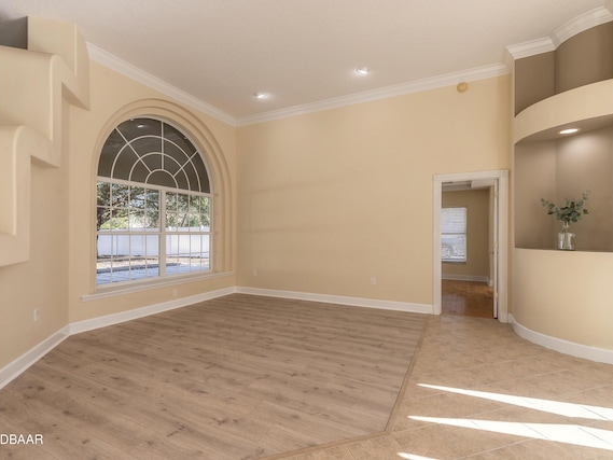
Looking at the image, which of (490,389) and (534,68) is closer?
(490,389)

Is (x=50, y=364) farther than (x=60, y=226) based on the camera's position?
No

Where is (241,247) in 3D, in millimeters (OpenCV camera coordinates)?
(-1303, 349, 6140)

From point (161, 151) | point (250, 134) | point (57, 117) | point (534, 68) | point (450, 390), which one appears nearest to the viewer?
point (450, 390)

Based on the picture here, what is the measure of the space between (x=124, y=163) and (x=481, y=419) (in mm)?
4997

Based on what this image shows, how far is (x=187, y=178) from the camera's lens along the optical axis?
5.52 m

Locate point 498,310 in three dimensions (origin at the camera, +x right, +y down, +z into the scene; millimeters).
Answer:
(2633, 1111, 4246)

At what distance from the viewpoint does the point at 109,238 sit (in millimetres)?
4202

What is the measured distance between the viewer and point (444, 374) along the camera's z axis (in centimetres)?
260

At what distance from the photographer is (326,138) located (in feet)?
17.5

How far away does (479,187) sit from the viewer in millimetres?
8098

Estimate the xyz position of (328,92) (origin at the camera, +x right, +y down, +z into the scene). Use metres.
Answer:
(0.35, -2.22, 4.94)

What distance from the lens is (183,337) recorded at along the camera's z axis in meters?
3.46

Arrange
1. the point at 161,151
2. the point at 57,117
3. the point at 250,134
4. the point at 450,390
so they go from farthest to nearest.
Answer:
the point at 250,134 → the point at 161,151 → the point at 57,117 → the point at 450,390

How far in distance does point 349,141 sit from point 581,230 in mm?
3253

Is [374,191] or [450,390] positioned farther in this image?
[374,191]

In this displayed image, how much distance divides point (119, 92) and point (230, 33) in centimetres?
177

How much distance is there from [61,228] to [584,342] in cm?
555

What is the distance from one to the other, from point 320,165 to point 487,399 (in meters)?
4.10

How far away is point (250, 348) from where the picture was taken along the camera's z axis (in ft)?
10.4

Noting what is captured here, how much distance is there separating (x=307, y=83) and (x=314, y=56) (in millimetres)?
716

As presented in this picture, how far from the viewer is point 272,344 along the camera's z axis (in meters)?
3.29

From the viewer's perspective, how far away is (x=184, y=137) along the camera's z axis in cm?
550
